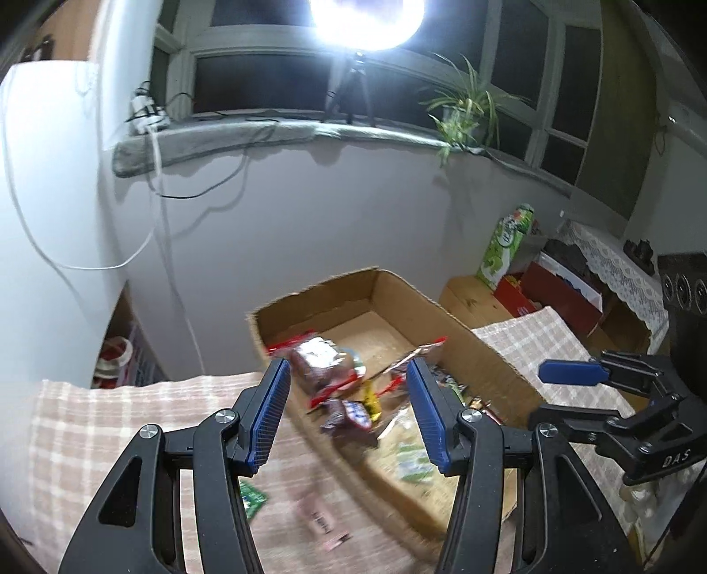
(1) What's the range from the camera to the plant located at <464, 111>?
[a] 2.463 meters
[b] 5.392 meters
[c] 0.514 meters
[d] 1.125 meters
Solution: c
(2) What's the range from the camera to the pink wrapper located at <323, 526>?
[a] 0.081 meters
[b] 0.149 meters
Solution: b
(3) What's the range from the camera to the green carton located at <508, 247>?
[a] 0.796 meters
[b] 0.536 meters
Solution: a
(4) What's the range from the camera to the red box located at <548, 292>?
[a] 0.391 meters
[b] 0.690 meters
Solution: b
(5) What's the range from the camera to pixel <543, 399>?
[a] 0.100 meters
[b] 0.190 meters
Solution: b
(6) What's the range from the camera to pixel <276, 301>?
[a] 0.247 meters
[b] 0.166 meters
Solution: a
